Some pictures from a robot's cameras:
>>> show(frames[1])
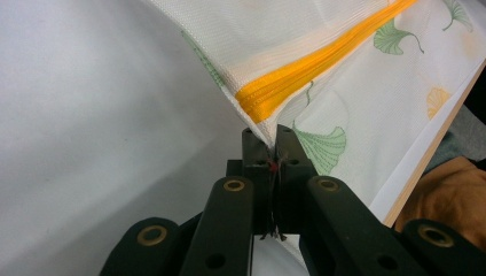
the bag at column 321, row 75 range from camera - 17.4 centimeters
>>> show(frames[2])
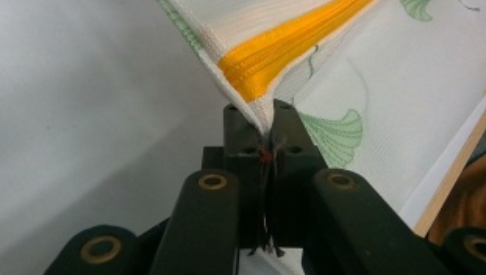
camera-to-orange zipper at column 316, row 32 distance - 16.6 centimeters
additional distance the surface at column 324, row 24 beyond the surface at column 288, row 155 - 9.3 centimeters
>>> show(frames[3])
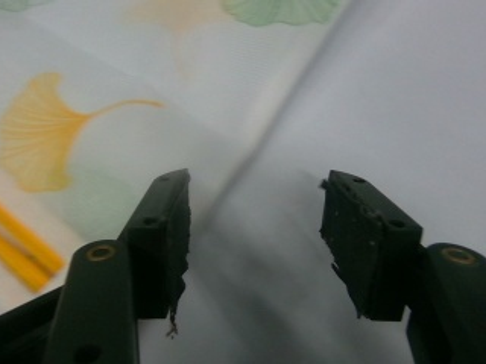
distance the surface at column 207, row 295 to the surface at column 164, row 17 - 14.9 centimeters
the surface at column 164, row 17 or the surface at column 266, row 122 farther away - The surface at column 164, row 17
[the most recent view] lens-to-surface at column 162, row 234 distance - 7.0 centimeters
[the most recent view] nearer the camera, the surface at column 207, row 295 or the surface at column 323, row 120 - The surface at column 207, row 295
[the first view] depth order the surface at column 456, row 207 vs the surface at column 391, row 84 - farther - The surface at column 456, row 207
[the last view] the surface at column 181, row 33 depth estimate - 17.4 centimeters
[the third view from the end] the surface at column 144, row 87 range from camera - 13.1 centimeters
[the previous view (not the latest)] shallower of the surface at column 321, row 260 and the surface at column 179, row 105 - The surface at column 321, row 260
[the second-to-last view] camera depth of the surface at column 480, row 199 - 31.2 centimeters
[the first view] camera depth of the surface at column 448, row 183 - 31.2 centimeters
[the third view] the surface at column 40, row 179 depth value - 13.6 centimeters
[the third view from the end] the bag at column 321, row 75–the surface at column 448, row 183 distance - 26.7 centimeters
